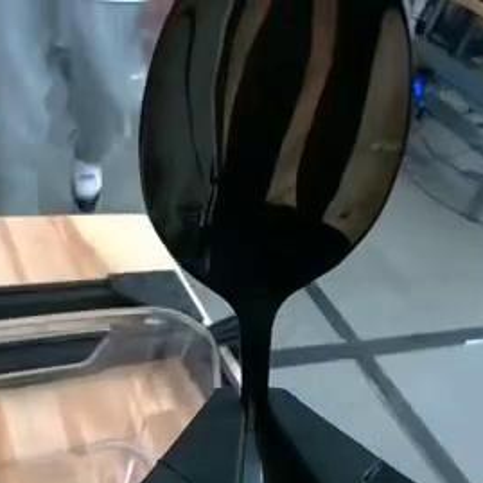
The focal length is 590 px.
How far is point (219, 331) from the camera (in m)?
0.43
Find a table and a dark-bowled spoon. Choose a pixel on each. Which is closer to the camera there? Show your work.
Table: at (22, 255), depth ≈ 48.6 cm
Dark-bowled spoon: at (275, 124), depth ≈ 9.1 cm
Compare the depths: 9.1 < 48.6
Closer: dark-bowled spoon
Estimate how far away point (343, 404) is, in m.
1.70
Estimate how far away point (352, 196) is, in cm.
9.4
